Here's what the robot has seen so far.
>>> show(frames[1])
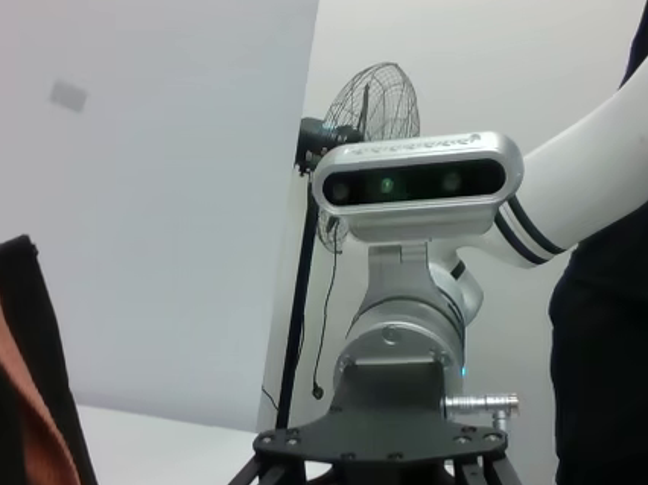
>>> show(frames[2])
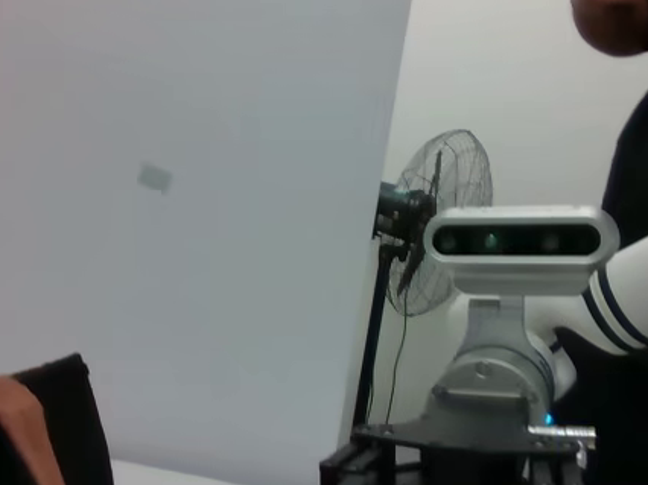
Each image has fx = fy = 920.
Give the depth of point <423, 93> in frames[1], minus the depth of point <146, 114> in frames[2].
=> 1.92 m
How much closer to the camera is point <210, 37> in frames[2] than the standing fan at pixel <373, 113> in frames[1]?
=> 1.93 m
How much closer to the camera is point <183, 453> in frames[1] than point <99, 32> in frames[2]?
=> 0.14 m
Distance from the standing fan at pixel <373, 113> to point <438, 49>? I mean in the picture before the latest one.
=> 0.26 m
